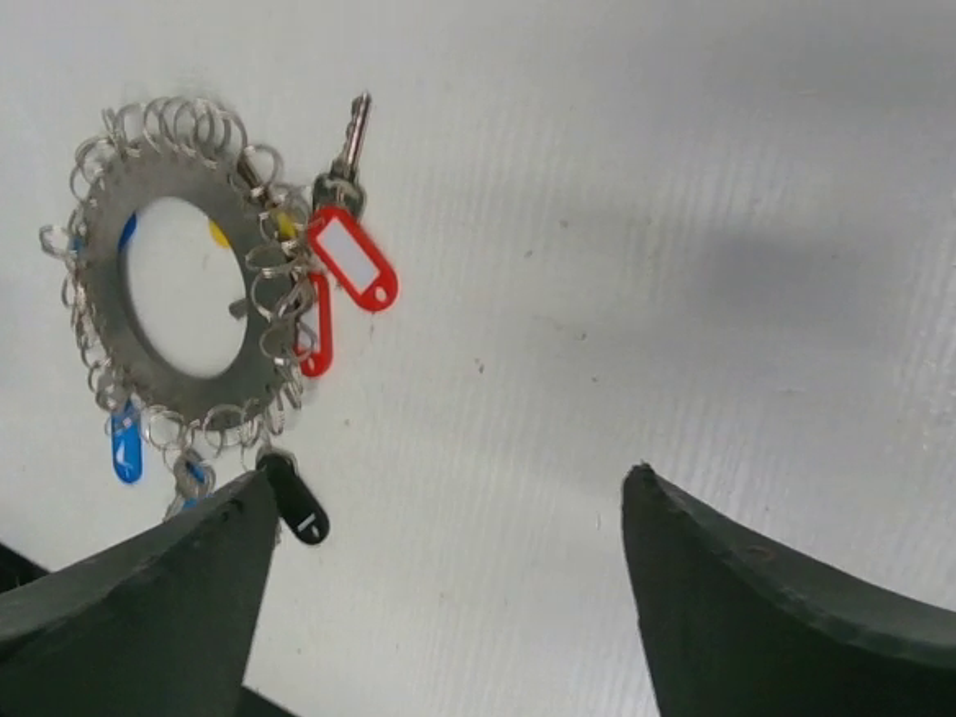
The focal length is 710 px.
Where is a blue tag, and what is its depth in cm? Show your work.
Pixel: (126, 434)
Opposite edges: (124, 408), (129, 483)
Span in pixels = √((129 − 124)² + (483 − 408)²) = 75 px
True span ≈ 4.3 cm
Depth = focal length × true span ÷ span in pixels = 710 × 4.3 ÷ 75 = 40.7 cm
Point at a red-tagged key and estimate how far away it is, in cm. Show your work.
Pixel: (315, 339)
Opposite edges: (315, 274), (315, 377)
Span in pixels = 377 − 274 = 103 px
True span ≈ 4.5 cm
Depth = focal length × true span ÷ span in pixels = 710 × 4.5 ÷ 103 = 31.0 cm
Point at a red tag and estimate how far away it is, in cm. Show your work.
Pixel: (352, 257)
Opposite edges: (316, 211), (390, 305)
Span in pixels = √((390 − 316)² + (305 − 211)²) = 120 px
True span ≈ 4.9 cm
Depth = focal length × true span ÷ span in pixels = 710 × 4.9 ÷ 120 = 29.0 cm
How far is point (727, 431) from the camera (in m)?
0.23
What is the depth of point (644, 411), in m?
0.25
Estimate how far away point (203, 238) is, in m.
0.33
